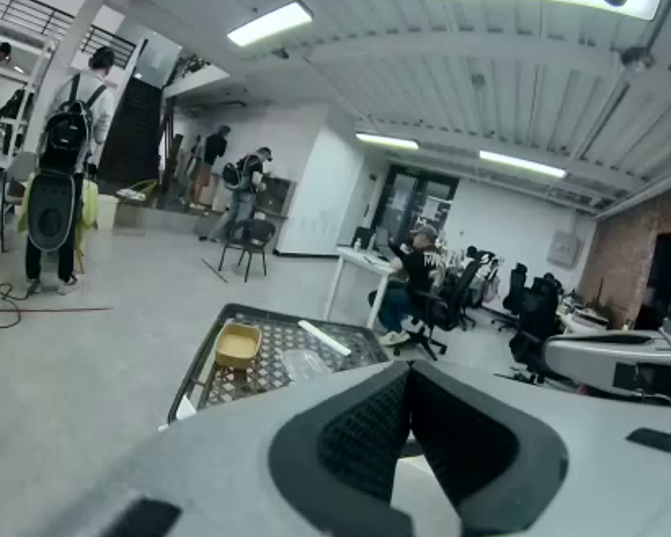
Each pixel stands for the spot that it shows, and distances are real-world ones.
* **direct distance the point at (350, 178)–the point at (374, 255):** 3.03 m
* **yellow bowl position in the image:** (235, 346)
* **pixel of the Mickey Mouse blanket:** Mickey Mouse blanket not found
